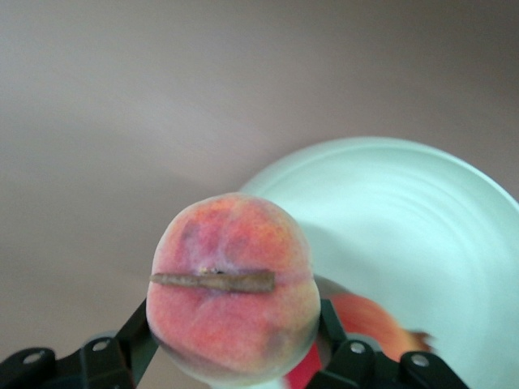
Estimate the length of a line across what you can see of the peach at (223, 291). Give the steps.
Actual span: about 7.1 cm
Opposite edges: (146, 308), (311, 273)
Span in the image = sqrt((311 - 146)^2 + (308 - 273)^2) = 169 px
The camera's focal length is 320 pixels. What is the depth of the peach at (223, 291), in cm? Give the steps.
Distance from the camera = focal length * actual span / span in the image = 320 * 7.1 / 169 = 13.4 cm
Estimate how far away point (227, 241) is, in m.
0.130
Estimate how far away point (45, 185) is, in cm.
25.1
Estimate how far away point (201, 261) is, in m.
0.129
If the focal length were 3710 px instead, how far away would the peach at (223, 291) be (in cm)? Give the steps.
Distance from the camera = focal length * actual span / span in the image = 3710 * 7.1 / 169 = 155.9 cm
